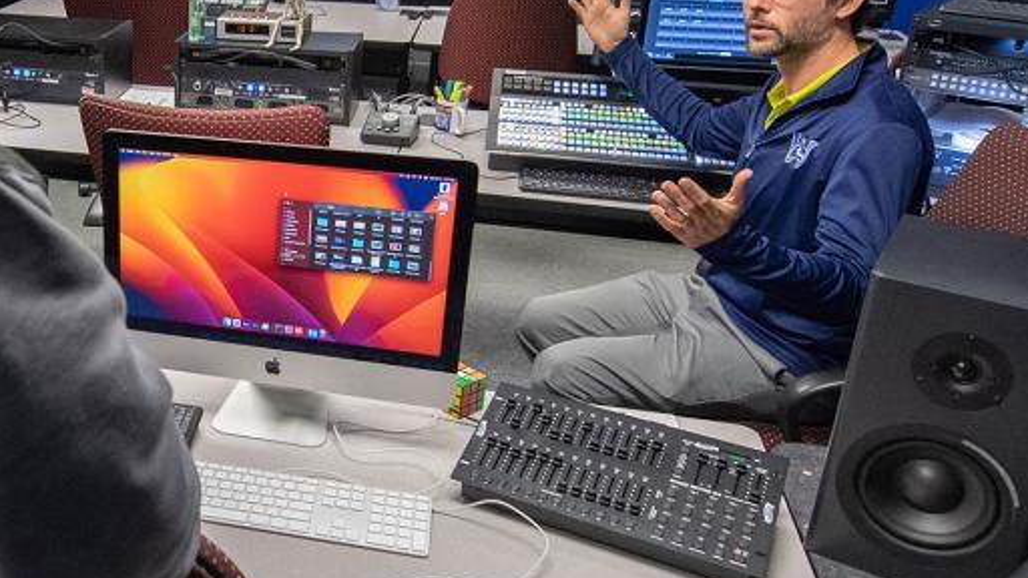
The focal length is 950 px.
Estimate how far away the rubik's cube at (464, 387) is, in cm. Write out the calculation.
Opposite edges: (474, 367), (461, 418)
Physical size ~ 7.6 cm
Size in the image = sqrt((474 - 461)**2 + (418 - 367)**2) = 53 px
Depth = focal length * physical size / size in the image = 950 * 7.6 / 53 = 136.2 cm
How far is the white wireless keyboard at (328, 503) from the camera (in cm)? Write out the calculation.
Opposite edges: (200, 490), (431, 528)
Physical size ~ 28.5 cm
Size in the image = sqrt((431 - 200)**2 + (528 - 490)**2) = 234 px
Depth = focal length * physical size / size in the image = 950 * 28.5 / 234 = 115.7 cm
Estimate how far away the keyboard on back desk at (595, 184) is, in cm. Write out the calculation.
Opposite edges: (519, 178), (654, 190)
Physical size ~ 32.6 cm
Size in the image = sqrt((654 - 519)**2 + (190 - 178)**2) = 136 px
Depth = focal length * physical size / size in the image = 950 * 32.6 / 136 = 227.7 cm
